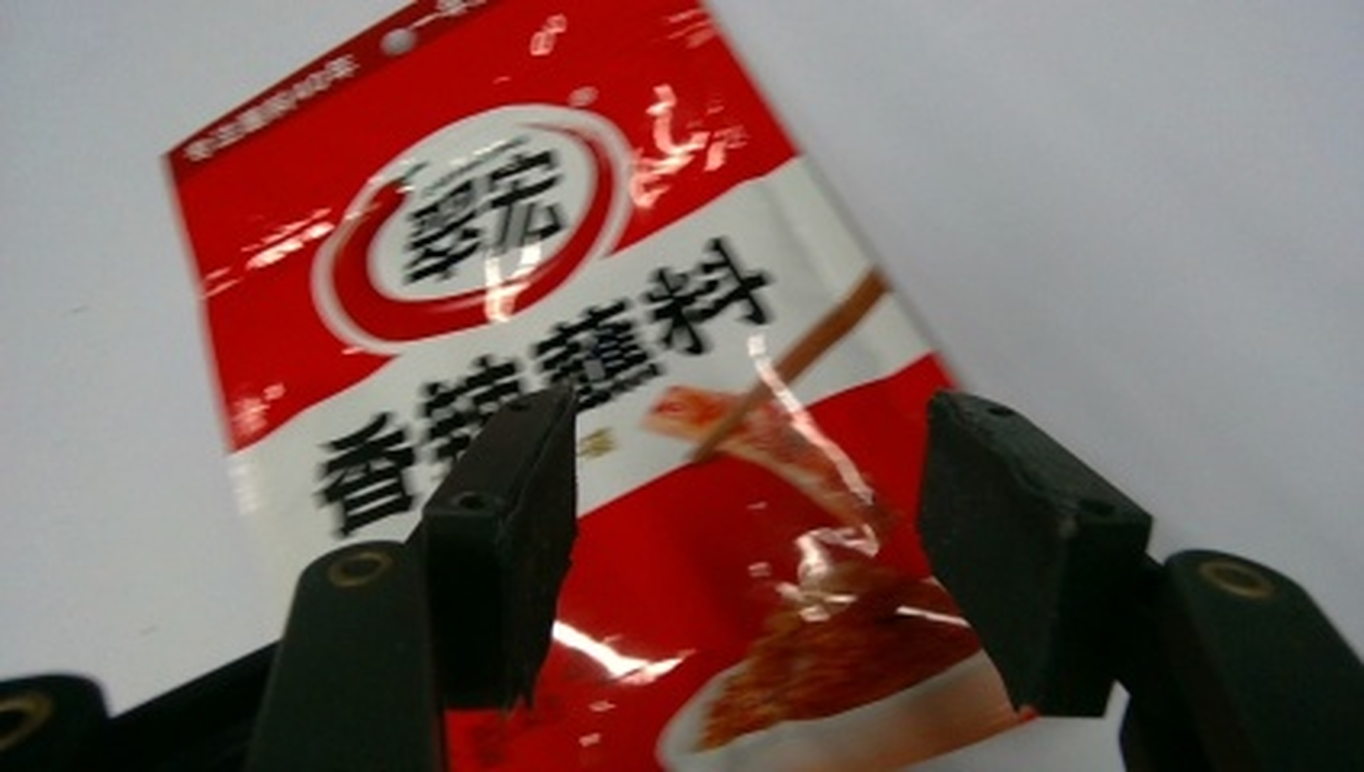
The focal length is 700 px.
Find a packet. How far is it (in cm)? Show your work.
Position in the image: (509, 210)
Edge pixels: (231, 475), (914, 331)
Size in the image = √((914 - 231)² + (475 - 331)²) = 698 px
True size ≈ 16.4 cm
Distance from the camera = focal length × true size / size in the image = 700 × 16.4 / 698 = 16.4 cm
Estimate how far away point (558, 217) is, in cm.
17.4
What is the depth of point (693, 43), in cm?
18.5
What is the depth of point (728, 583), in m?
0.13
